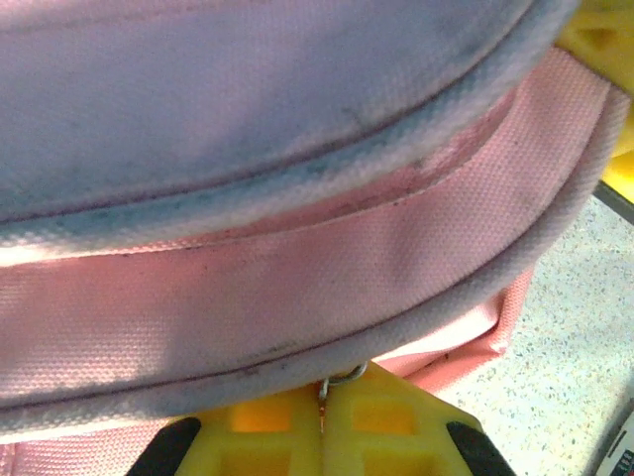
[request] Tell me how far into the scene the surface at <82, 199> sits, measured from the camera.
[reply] Somewhere near 49 mm.
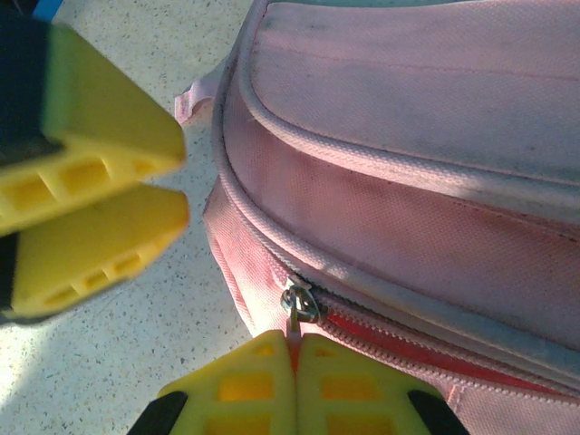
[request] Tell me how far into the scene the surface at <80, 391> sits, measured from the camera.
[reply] Somewhere near 282 mm.
